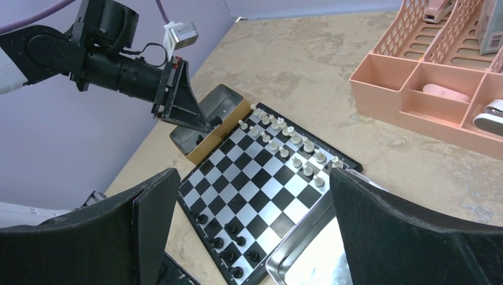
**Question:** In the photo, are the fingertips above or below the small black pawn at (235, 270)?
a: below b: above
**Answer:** b

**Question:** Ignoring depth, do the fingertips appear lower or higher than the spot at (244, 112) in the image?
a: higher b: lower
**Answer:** b

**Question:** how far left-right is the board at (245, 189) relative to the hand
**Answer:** left: 1.9 centimetres

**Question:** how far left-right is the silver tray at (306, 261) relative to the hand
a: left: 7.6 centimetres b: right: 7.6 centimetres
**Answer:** b

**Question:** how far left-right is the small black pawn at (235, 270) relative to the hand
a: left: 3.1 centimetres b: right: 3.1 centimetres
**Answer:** a

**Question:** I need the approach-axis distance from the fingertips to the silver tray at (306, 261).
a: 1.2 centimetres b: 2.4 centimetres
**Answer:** b

